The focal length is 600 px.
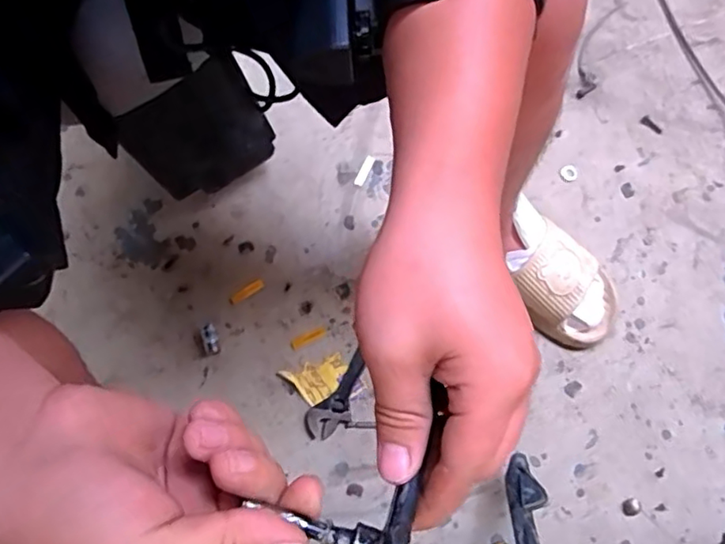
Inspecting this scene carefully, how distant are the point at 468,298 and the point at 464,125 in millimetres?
76

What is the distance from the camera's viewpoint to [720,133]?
89.6cm

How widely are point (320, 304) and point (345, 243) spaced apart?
0.097 metres

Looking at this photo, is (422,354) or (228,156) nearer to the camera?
(422,354)

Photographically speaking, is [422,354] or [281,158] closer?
[422,354]

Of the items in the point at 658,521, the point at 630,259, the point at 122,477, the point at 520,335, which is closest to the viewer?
the point at 122,477

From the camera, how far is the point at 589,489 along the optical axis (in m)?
0.778

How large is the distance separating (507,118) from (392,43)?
0.064 meters

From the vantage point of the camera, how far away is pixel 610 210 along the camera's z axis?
87.2 centimetres

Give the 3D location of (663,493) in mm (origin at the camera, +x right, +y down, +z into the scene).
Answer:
(388, 285, 774)

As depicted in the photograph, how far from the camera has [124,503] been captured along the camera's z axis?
20.9cm

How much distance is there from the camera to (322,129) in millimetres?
916

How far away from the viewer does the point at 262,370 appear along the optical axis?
2.747ft

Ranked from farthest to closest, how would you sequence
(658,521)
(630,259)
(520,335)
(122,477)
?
(630,259) → (658,521) → (520,335) → (122,477)

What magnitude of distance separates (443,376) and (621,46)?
2.952 feet

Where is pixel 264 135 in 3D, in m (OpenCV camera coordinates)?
(-0.132, -0.184, 0.812)

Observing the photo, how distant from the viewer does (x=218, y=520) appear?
0.732ft

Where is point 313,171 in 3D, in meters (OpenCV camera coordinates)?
(-0.074, -0.150, 0.903)

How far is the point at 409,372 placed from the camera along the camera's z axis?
0.241 meters

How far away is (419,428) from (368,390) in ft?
1.901

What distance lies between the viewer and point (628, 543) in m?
0.762

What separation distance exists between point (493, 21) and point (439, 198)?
0.288ft

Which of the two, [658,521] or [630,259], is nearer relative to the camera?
[658,521]
